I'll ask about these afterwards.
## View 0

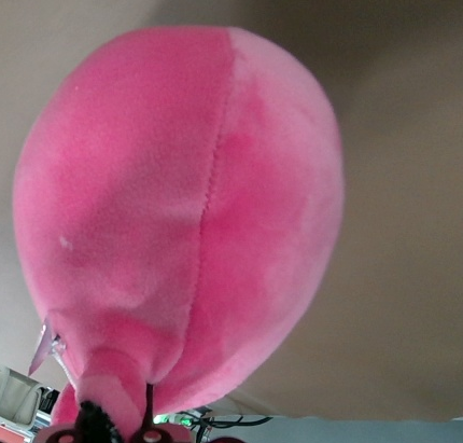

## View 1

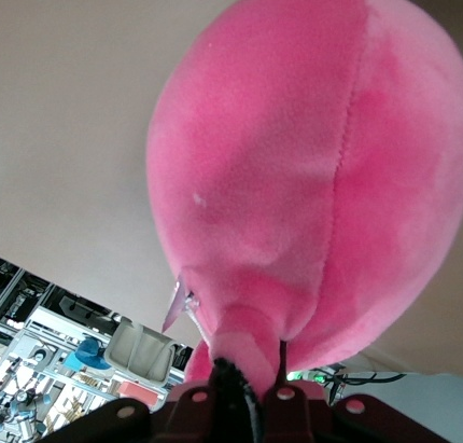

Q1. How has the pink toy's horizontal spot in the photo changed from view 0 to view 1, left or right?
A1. Right.

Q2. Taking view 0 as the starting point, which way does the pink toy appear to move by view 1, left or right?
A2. Right.

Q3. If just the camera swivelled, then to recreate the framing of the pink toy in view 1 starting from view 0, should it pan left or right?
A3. Left.

